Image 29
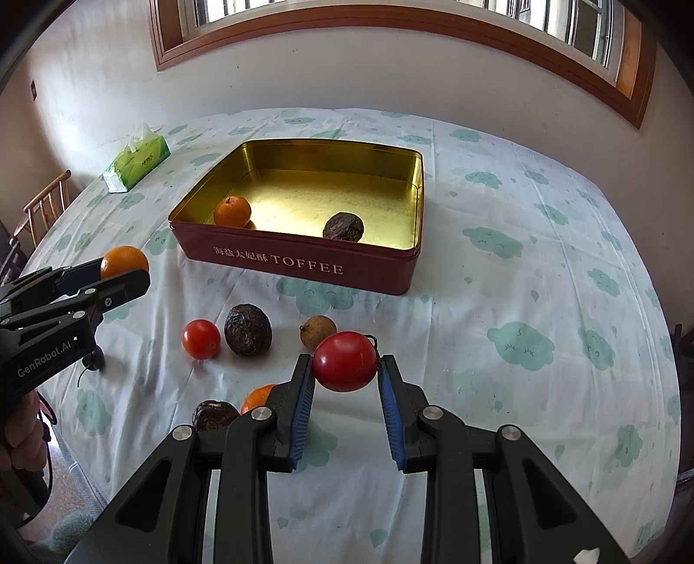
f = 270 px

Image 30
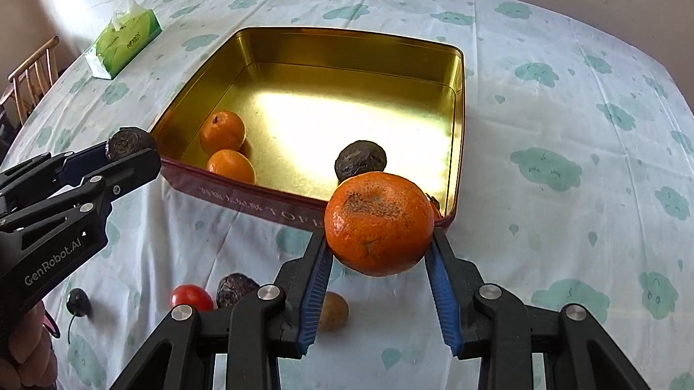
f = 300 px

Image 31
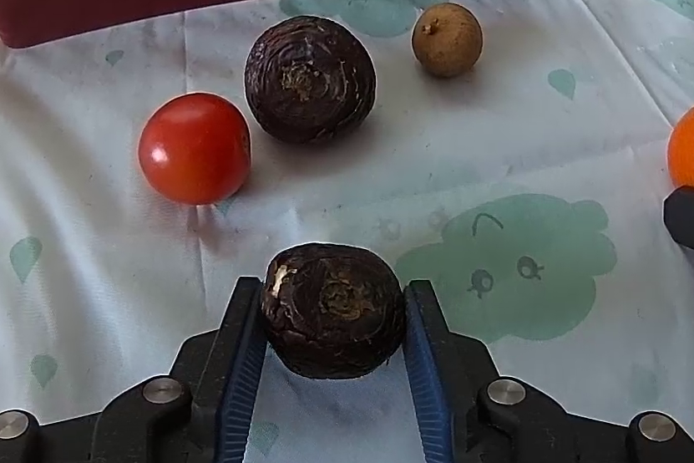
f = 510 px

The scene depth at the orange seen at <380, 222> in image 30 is 9.8 cm.
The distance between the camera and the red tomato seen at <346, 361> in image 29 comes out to 10.6 cm.
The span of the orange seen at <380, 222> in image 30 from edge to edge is 4.0 cm.
